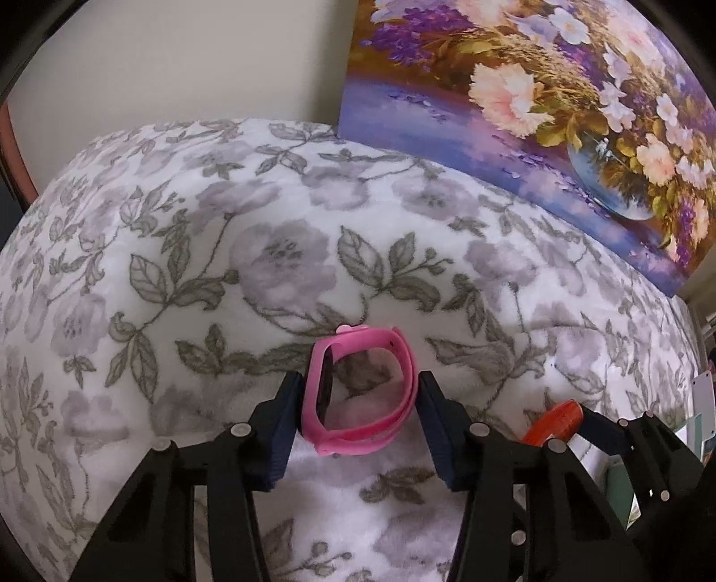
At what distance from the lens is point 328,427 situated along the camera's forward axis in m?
0.12

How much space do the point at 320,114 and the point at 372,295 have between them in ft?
0.82

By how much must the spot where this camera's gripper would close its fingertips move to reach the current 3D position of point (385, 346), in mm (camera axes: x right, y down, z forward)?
(14, -16, 5)

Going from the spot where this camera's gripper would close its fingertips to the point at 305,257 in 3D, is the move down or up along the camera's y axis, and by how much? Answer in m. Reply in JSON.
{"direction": "up", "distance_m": 0.066}

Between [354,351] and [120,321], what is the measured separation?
0.494 feet

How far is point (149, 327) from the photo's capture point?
0.424ft

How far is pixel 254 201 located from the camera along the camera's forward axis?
0.18 m

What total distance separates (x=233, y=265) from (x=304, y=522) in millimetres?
147

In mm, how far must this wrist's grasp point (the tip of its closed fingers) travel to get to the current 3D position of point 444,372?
46

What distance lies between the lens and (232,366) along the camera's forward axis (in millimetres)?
128

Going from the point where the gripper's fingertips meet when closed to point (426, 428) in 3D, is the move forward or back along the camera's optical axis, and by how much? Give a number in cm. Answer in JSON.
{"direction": "back", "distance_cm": 3.3}

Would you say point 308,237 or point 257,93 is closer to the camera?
point 308,237

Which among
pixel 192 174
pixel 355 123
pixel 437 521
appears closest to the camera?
pixel 437 521

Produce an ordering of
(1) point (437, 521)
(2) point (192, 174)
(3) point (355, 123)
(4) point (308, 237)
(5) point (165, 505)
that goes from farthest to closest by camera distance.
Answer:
(3) point (355, 123) → (2) point (192, 174) → (4) point (308, 237) → (1) point (437, 521) → (5) point (165, 505)

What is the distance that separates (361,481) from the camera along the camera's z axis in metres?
0.11

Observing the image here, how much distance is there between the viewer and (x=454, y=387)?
13.3cm

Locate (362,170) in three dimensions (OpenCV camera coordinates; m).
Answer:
(0.004, -0.117, 0.213)

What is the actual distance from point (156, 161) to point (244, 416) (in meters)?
0.28

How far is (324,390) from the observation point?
0.370 ft

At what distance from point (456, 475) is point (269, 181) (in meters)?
0.22

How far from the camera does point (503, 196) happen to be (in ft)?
0.75

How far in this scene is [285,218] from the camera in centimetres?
17.8

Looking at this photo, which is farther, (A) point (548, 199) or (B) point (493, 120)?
(A) point (548, 199)

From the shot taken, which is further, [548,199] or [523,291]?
[548,199]

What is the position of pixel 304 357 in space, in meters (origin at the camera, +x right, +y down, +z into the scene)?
(-0.027, 0.025, 0.135)

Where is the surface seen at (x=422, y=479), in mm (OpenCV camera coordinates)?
(32, 84, 113)

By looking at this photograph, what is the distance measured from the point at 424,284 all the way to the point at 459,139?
0.16 m
